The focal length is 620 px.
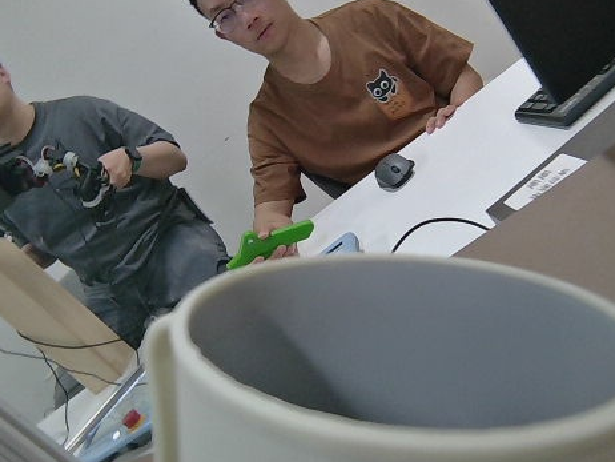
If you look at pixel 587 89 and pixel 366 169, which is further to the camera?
pixel 366 169

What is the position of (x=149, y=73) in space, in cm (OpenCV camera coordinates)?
(-60.6, -60.6, 238.6)

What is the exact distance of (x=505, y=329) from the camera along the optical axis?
0.145 m

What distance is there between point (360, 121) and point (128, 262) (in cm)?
75.2

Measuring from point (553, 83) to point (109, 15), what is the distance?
210.2 cm

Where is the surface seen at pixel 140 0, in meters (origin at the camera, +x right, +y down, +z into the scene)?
(-0.617, -0.853, 2.288)

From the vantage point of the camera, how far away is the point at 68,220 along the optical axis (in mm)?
1699

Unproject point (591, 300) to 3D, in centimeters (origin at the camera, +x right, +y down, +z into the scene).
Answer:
(6.3, 1.5, 13.5)

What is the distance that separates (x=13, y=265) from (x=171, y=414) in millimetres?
1377

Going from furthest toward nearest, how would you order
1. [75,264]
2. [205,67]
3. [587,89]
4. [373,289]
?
[205,67] → [75,264] → [587,89] → [373,289]

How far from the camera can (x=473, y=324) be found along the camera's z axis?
150mm

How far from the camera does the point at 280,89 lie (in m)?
1.426

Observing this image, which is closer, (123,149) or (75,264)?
(123,149)

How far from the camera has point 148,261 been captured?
1687mm

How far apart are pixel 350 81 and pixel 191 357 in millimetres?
1339

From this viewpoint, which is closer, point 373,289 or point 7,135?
point 373,289

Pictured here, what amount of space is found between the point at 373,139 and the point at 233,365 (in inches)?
51.56

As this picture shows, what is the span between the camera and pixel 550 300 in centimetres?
13.8

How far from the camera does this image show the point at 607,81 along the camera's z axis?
812 mm

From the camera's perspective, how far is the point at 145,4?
90.25 inches

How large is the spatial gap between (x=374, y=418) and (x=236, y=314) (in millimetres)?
48

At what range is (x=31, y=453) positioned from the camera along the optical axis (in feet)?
2.178

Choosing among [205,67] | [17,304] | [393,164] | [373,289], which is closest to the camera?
[373,289]
